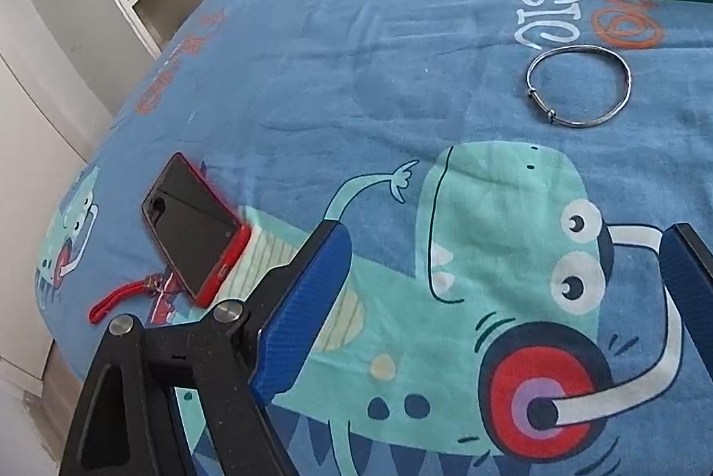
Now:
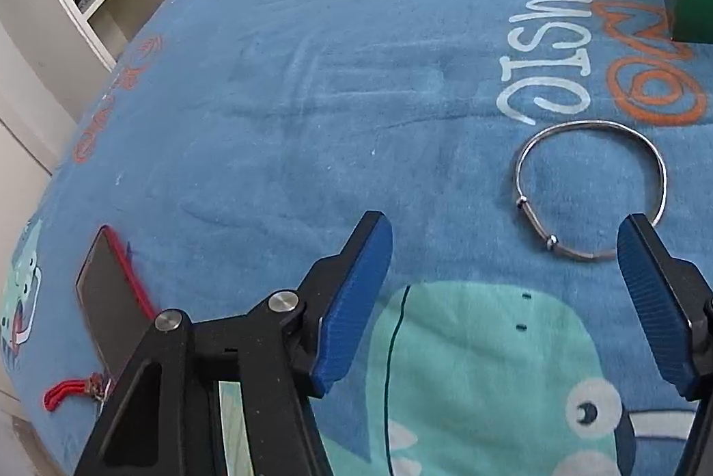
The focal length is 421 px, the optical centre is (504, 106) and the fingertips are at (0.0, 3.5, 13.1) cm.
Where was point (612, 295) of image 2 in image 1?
[593, 147]
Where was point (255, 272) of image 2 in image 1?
[331, 156]
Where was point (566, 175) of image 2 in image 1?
[562, 77]
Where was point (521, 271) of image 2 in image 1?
[530, 133]
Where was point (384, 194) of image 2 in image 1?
[434, 93]
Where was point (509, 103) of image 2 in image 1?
[523, 36]
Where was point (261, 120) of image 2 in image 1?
[333, 59]
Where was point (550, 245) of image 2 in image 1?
[550, 116]
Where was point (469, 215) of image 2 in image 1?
[495, 102]
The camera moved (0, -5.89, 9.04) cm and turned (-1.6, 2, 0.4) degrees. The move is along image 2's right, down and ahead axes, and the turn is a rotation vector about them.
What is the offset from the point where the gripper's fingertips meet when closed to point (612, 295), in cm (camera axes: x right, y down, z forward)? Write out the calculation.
Match in image 1: (593, 147)
Lens distortion: too large to triangulate
Depth by eye ≈ 15.2 cm
Right of the camera ≈ 4.3 cm
Down from the camera ≈ 7.5 cm
Offset = (right, down, depth) - fingertips = (4.3, 7.5, 15.2) - (0.0, 3.5, 13.1) = (4.3, 4.0, 2.1) cm
Between the fingers? no
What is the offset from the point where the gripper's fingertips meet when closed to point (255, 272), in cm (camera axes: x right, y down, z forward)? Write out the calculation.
Match in image 1: (331, 156)
Lens distortion: too large to triangulate
Depth by eye ≈ 18.0 cm
Right of the camera ≈ -13.0 cm
Down from the camera ≈ 8.7 cm
Offset = (right, down, depth) - fingertips = (-13.0, 8.7, 18.0) - (0.0, 3.5, 13.1) = (-13.0, 5.2, 4.9) cm
Between the fingers? no
